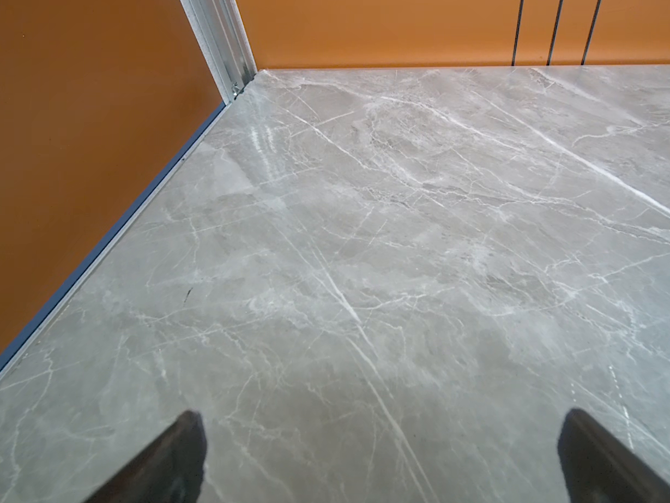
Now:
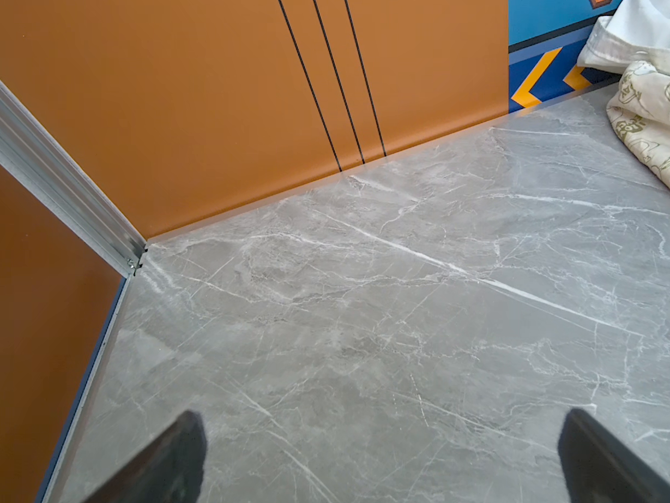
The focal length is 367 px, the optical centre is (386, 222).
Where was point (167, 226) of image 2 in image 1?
[285, 63]
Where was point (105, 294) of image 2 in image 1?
[199, 112]
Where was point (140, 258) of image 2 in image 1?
[246, 84]
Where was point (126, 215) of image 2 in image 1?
[248, 29]
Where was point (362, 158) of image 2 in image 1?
[549, 59]
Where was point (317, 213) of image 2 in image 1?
[476, 96]
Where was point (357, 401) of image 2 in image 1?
[503, 364]
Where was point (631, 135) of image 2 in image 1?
out of view
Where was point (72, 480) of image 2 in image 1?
[93, 281]
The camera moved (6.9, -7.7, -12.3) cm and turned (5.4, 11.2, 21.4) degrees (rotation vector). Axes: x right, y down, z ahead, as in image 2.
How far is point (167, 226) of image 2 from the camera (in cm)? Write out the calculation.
In image 1: (285, 63)
Lens distortion: small, but non-square pixels can throw off triangulation
Estimated depth ≈ 56.6 cm
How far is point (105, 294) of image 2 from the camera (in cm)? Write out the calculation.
In image 1: (199, 112)
Lens distortion: small, but non-square pixels can throw off triangulation
Estimated depth ≈ 51.1 cm
